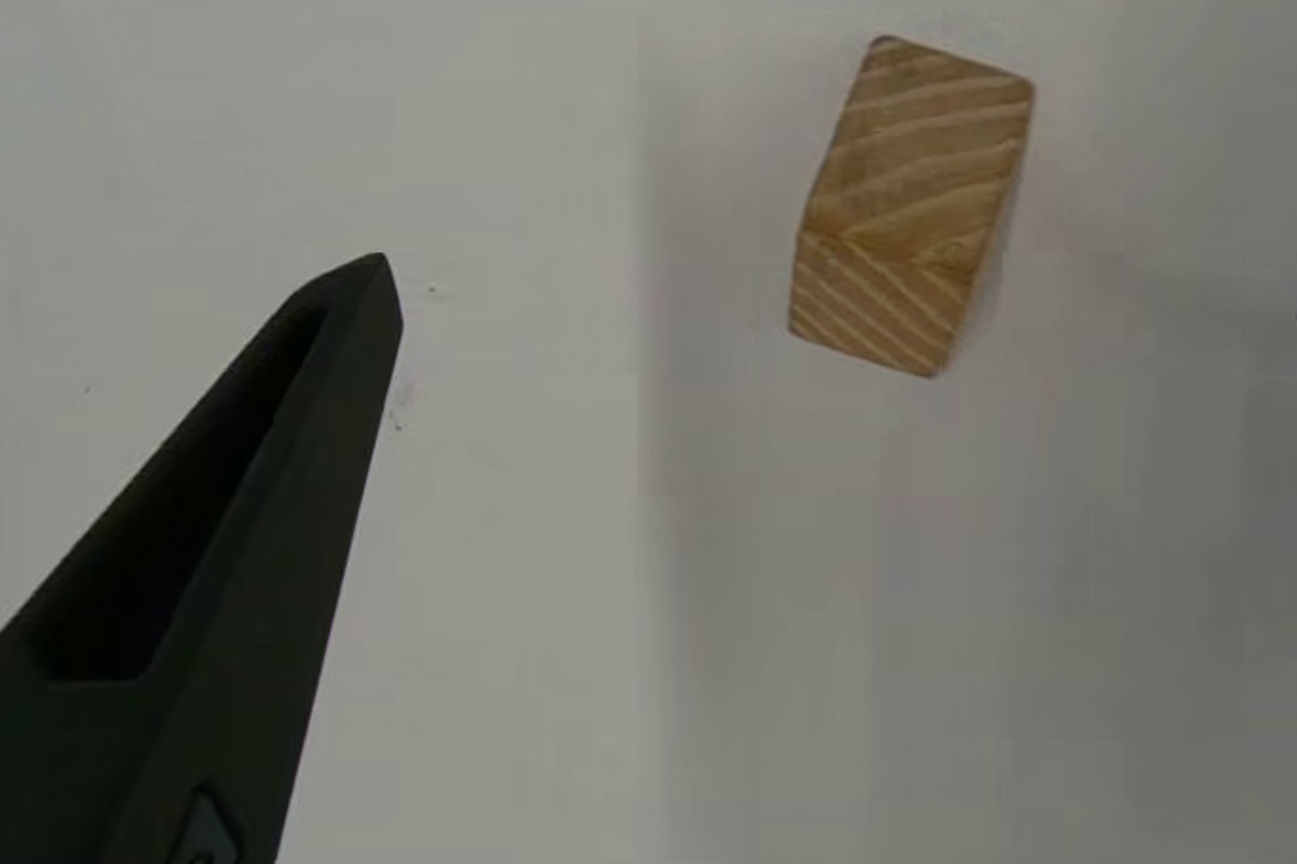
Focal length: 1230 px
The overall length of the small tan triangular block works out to 4.6 cm.
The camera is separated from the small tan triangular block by 17.1 cm.
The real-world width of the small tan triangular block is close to 2.5 cm.
